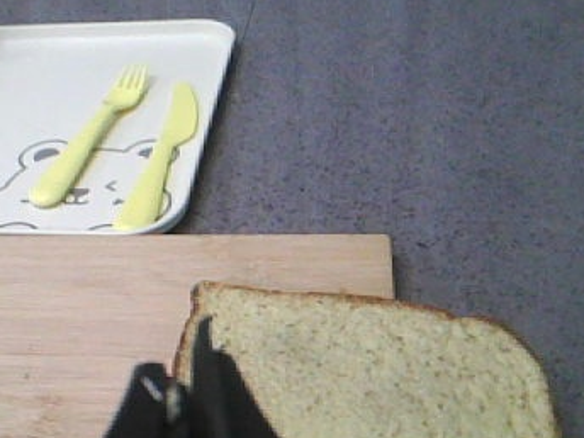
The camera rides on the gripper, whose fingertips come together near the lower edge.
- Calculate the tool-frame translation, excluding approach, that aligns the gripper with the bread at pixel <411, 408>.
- Go 8.4 cm right and 11.1 cm down.
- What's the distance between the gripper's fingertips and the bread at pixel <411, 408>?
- My estimate: 21.6 cm.
